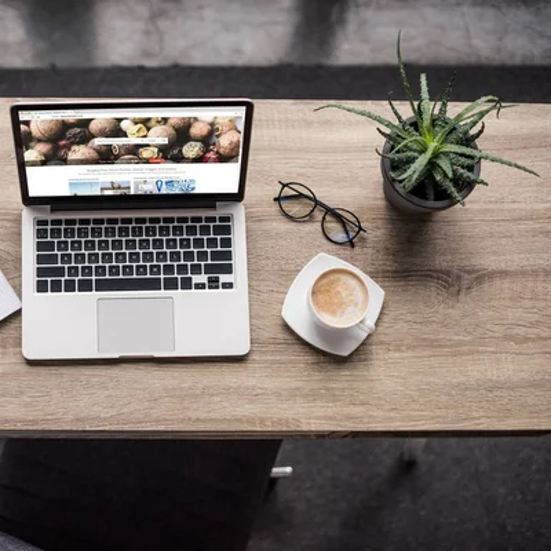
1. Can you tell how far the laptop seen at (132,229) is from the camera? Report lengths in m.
The camera is 1.74 meters from the laptop seen at (132,229).
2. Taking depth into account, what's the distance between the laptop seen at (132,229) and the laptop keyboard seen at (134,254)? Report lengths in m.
About 0.03 meters.
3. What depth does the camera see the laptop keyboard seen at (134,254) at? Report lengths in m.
Around 1.74 meters.
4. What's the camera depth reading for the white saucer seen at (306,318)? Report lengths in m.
Approximately 1.72 meters.
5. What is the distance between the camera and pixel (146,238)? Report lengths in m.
Maybe 1.74 meters.
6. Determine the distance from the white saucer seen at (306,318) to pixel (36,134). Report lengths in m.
Best guess: 0.44 meters.
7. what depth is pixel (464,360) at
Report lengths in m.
1.72 meters from the camera.
